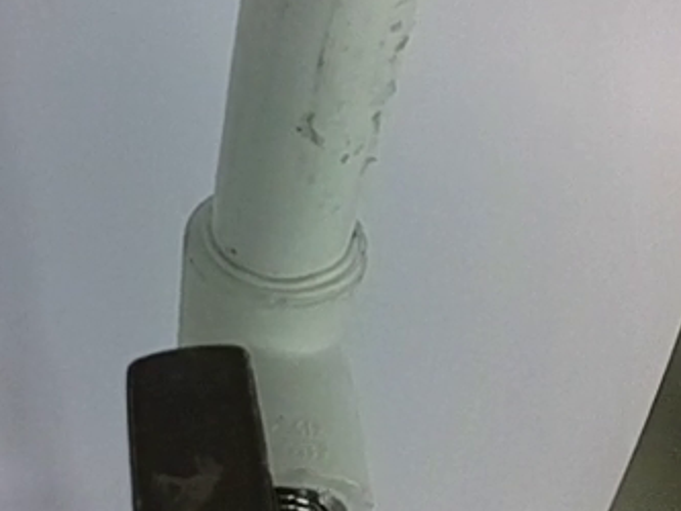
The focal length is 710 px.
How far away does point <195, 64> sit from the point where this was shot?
45.3 centimeters
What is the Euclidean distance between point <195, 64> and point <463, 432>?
43.1 centimeters
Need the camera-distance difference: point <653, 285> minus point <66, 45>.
24.0 centimeters
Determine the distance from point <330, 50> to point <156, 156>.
40.5 centimeters
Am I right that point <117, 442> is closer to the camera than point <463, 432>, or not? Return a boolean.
true
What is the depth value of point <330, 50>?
9.0 centimeters
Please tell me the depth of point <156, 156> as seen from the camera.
47.3 centimeters
